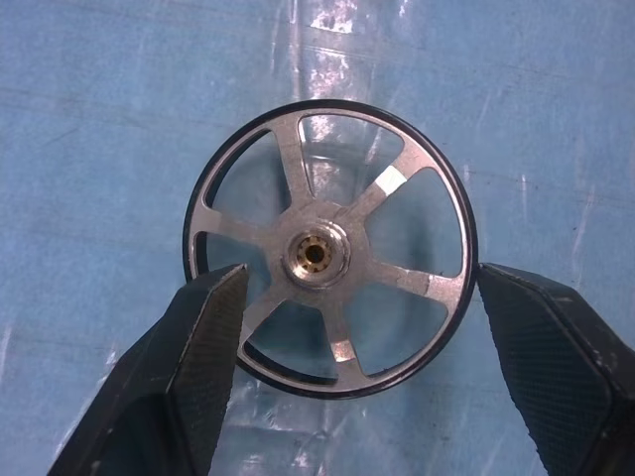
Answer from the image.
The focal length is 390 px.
Could you estimate how far the spot at (187, 162) is from the camera? Roughly is fine.
about 145 millimetres
depth of the spot at (491, 67)
Roughly is fine.
about 154 millimetres
What distance separates the spot at (411, 372) from the camera? Roughly is fine.
about 106 millimetres
Is the spot at (257, 239) further back in the scene than the spot at (496, 227)? Write 1 for yes and 0 for no.
0
What is the distance between the camera and the spot at (35, 256)? Roughly is fine.
about 140 millimetres
what depth is the spot at (579, 66) at
Roughly is fine.
about 157 millimetres
